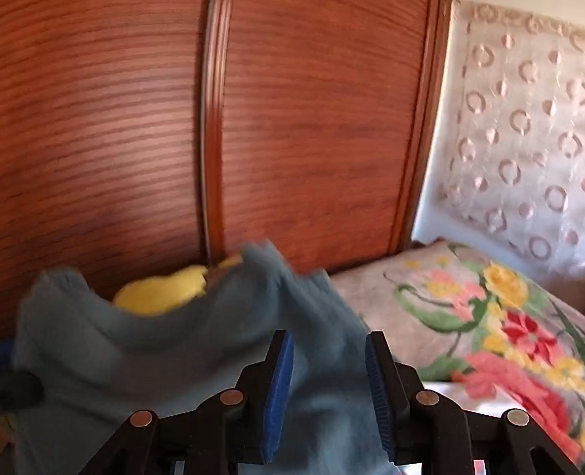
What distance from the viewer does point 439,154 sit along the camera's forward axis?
6.349 feet

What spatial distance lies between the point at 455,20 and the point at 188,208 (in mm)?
1971

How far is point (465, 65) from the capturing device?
1.561 metres

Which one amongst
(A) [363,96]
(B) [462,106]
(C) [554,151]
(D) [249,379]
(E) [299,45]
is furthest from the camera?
(B) [462,106]

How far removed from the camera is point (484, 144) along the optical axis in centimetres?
162.1

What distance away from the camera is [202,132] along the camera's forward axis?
0.693 metres

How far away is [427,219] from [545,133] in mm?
1064

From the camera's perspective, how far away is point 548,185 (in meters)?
1.321

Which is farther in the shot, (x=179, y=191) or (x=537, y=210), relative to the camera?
(x=537, y=210)

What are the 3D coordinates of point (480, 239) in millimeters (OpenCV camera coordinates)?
(1179, -12, 1773)

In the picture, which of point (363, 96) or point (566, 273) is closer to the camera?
point (363, 96)

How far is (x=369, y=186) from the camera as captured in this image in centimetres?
108.5

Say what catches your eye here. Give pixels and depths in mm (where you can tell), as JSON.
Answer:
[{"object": "wooden wardrobe doors", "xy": [183, 98], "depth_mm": 647}, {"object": "pants", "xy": [173, 371]}, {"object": "floral bed", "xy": [529, 351], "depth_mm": 672}]

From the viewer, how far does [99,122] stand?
563 millimetres

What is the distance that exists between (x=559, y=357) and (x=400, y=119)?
941 millimetres

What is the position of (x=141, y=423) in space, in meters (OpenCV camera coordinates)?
(-0.040, 0.046, 0.065)

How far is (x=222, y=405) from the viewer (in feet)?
0.237

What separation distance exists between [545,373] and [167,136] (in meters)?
1.121
